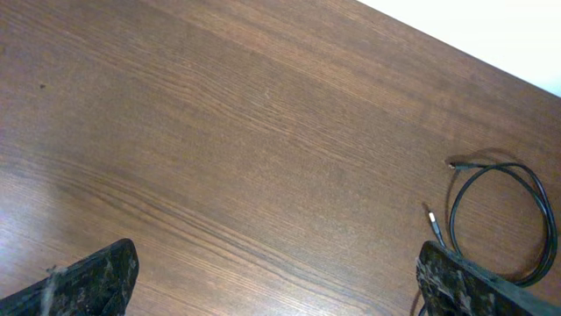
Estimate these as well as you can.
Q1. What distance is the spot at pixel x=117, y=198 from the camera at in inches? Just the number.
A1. 14.1

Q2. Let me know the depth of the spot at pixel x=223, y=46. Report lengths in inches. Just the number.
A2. 15.7

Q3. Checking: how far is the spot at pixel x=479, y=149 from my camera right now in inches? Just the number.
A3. 16.9

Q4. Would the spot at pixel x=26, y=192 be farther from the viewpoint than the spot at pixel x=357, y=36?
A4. No.

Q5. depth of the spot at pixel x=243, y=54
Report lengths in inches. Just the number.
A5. 15.8

